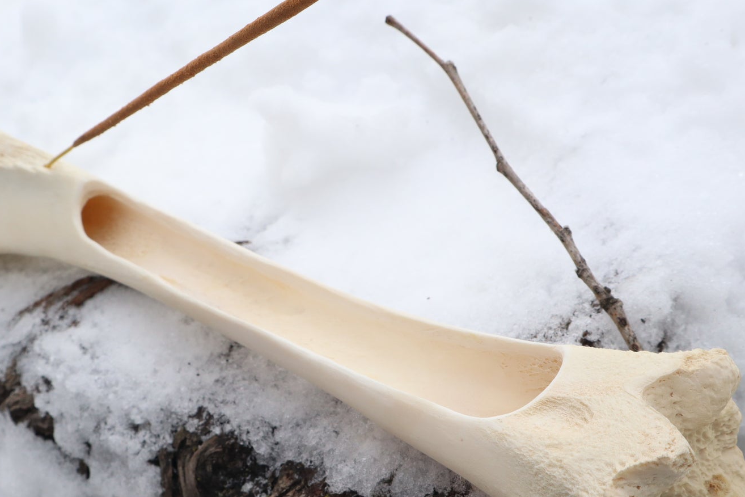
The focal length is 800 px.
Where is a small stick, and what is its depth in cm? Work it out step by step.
Position in the image: (532, 199)
Edge pixels: (388, 16), (639, 348)
Apparent size = sqrt((639 - 388)^2 + (348 - 16)^2) = 416 px
Actual size ≈ 10.2 cm
Depth = focal length * actual size / apparent size = 800 * 10.2 / 416 = 19.6 cm
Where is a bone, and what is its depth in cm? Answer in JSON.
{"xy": [381, 361], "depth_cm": 20.2}
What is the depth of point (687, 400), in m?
0.16
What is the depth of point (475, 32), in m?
0.27
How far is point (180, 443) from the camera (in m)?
0.22
